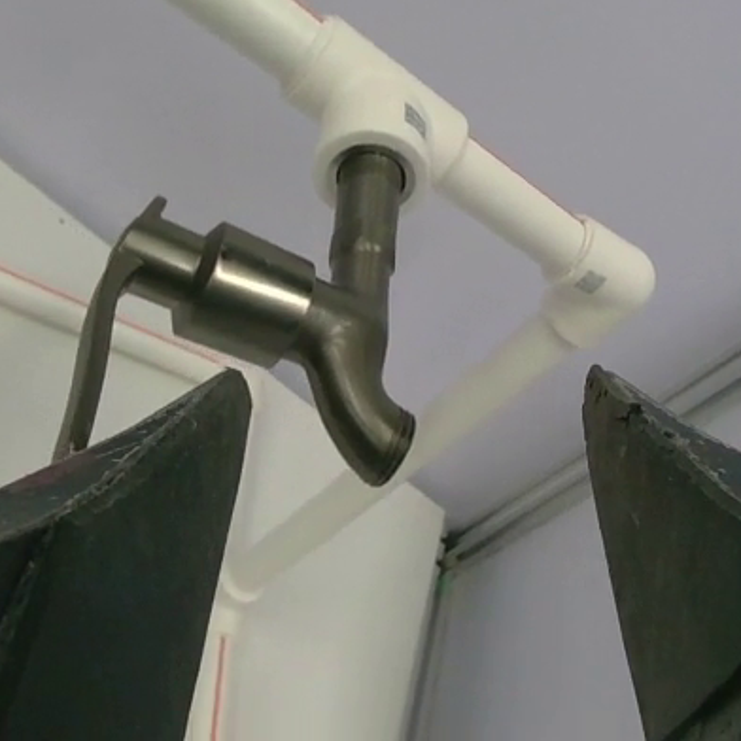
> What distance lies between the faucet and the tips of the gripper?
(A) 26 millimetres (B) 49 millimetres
B
